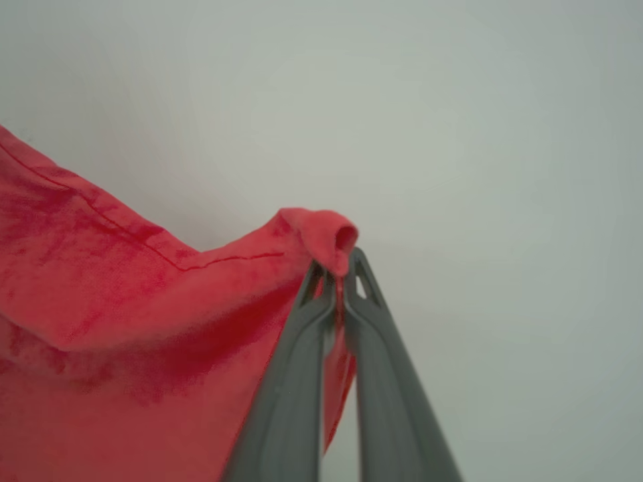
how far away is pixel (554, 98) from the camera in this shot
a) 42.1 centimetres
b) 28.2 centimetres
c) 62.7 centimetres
b)
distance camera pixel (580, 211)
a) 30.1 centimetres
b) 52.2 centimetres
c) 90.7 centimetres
a)
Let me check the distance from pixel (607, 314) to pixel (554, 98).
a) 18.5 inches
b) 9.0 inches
b)
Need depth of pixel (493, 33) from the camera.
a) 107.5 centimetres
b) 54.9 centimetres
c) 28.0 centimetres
c)
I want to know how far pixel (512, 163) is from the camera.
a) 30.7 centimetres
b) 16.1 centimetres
a)
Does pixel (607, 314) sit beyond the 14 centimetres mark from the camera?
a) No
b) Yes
b)
